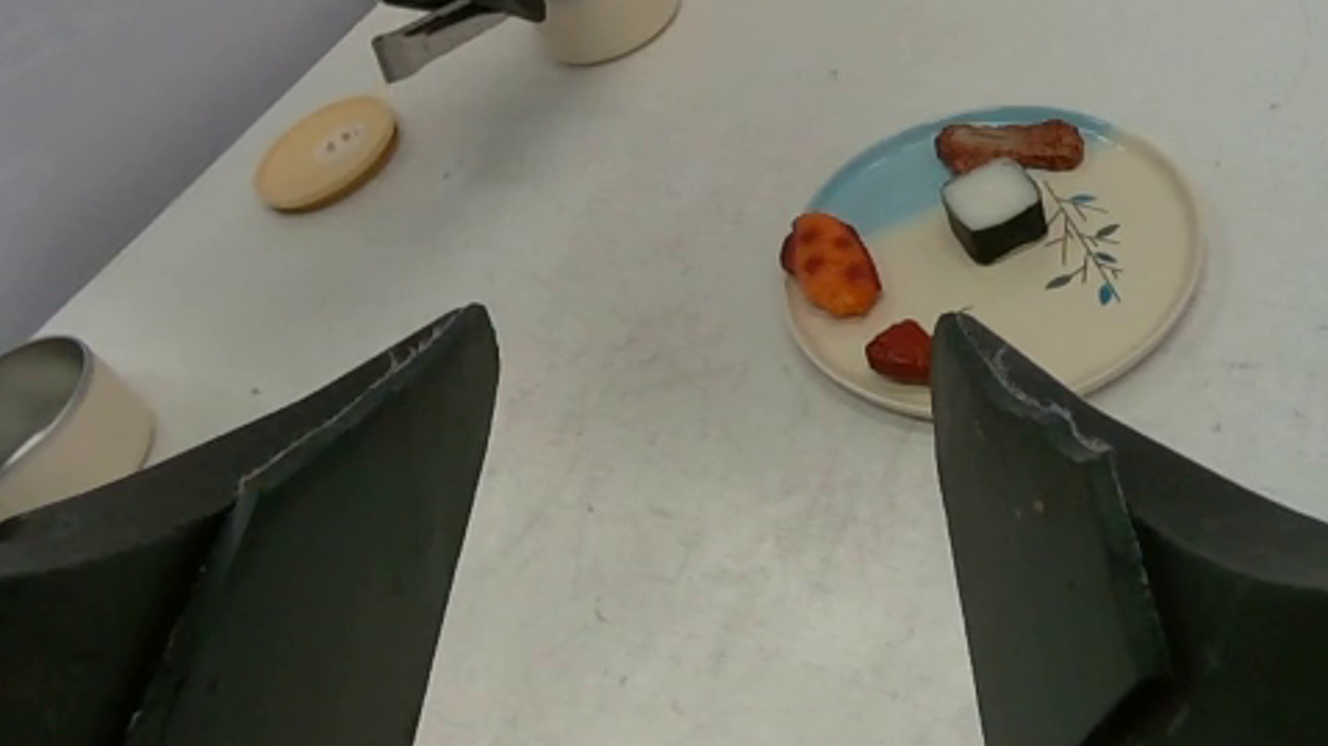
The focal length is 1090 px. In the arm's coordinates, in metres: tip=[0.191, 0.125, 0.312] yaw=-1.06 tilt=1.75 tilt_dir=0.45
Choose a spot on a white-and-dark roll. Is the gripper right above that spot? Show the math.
White-and-dark roll: pixel (999, 209)
Where the gripper would land: below the picture
Error right in the picture ~ 0.048 m
Error up in the picture ~ 0.302 m
Picture right, in the arm's axes = (cos(yaw), sin(yaw)) = (cos(-1.06), sin(-1.06)) = (0.489, -0.872)
Picture up, in the arm's axes = (-sin(yaw), cos(yaw)) = (0.872, 0.489)
Move = error right * picture right + error up * picture up = 0.048 * (0.489, -0.872) + 0.302 * (0.872, 0.489) = (0.287, 0.106) m
Goal = tip + move = (0.191, 0.125) + (0.287, 0.106) = (0.478, 0.231) m
Length of the move = sqrt(0.287**2 + 0.106**2) = 0.306 m
Lined up (within 0.02 m)? 0.306 >= 0.02, so no
